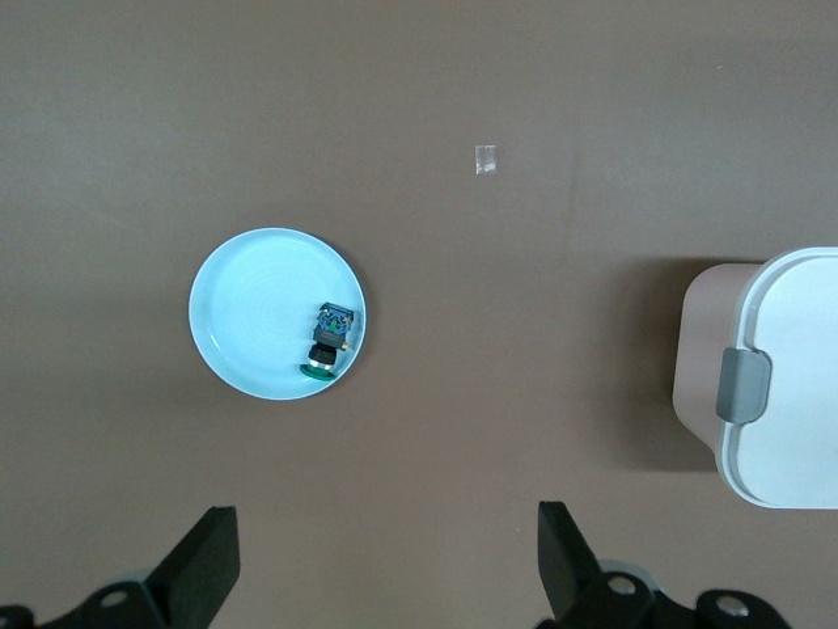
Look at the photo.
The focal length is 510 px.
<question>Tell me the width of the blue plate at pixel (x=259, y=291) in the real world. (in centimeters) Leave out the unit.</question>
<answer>18.4</answer>
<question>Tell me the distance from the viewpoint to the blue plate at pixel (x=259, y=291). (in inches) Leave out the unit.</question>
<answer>21.5</answer>
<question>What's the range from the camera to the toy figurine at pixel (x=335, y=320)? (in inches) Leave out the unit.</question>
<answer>20.8</answer>
